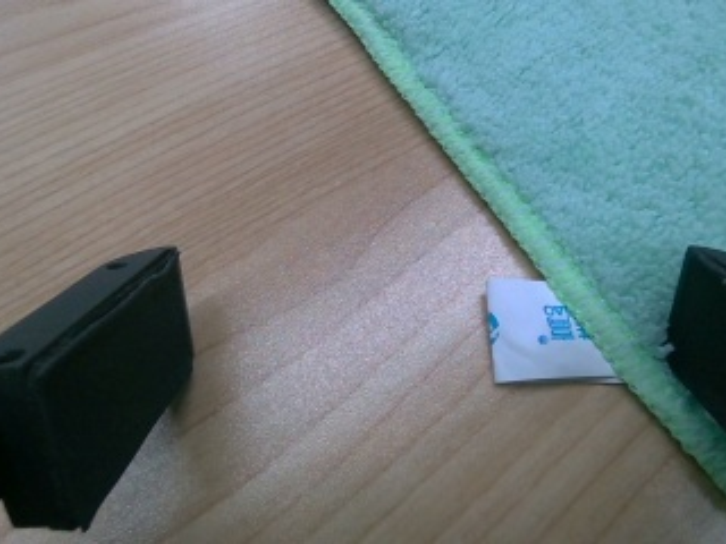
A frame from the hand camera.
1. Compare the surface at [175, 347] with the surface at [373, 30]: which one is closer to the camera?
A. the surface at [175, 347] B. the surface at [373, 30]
A
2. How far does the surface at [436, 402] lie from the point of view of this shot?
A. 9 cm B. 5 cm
A
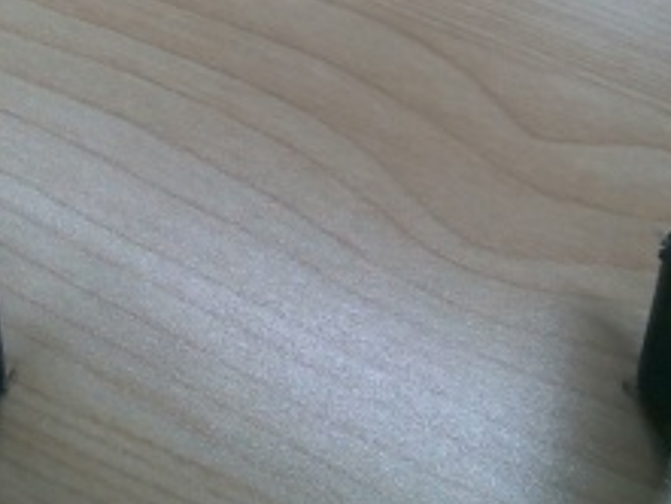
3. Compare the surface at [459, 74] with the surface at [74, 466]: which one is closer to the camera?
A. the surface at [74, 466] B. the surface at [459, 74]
A
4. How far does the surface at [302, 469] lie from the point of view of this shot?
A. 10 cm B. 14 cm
A
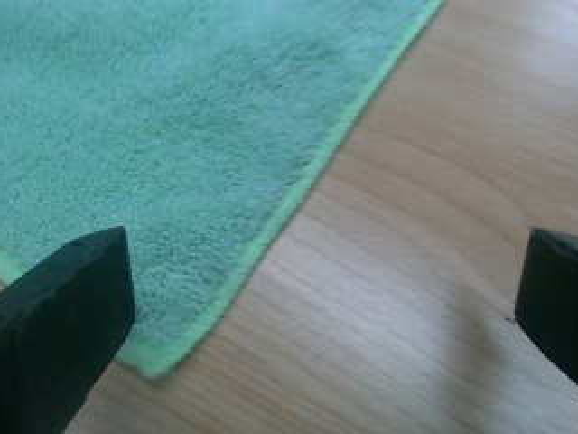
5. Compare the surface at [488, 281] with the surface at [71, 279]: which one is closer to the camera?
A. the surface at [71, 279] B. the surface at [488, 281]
A
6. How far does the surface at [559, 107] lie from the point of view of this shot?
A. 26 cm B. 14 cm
B
